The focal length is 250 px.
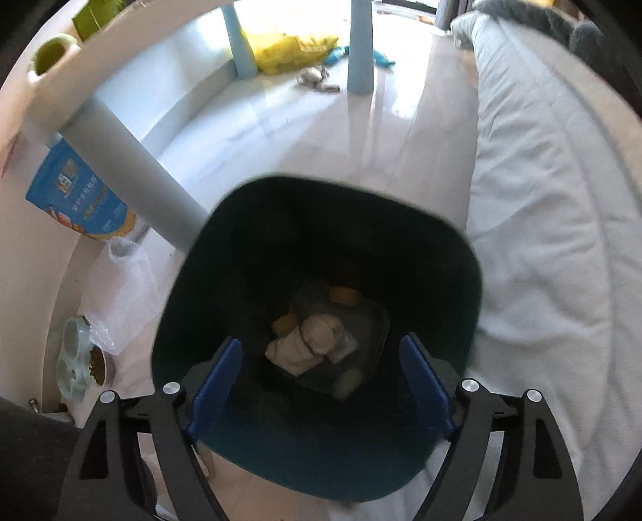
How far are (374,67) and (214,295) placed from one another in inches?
37.41

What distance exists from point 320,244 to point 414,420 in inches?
8.38

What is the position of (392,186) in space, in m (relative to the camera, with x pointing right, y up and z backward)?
(0.157, 0.184, -0.503)

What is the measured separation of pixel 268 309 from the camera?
1.172ft

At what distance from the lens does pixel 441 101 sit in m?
0.599

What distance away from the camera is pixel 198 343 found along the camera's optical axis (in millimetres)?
208

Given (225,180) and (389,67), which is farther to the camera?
(389,67)

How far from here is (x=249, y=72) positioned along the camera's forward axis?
0.673 meters

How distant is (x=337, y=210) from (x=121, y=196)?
215 millimetres

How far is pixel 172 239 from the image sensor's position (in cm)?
26.6

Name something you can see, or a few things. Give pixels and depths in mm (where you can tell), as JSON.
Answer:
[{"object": "blue bag", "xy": [80, 192]}, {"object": "dark trash bin", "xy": [450, 257], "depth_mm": 173}]

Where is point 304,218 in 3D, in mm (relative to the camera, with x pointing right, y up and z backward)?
(-16, 51, -239)

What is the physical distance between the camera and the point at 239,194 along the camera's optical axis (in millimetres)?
191

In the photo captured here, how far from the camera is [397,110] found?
1.912ft

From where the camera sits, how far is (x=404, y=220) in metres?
0.184

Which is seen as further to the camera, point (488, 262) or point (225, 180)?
point (225, 180)

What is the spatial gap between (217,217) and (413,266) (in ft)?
0.614

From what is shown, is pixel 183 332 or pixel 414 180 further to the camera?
pixel 414 180
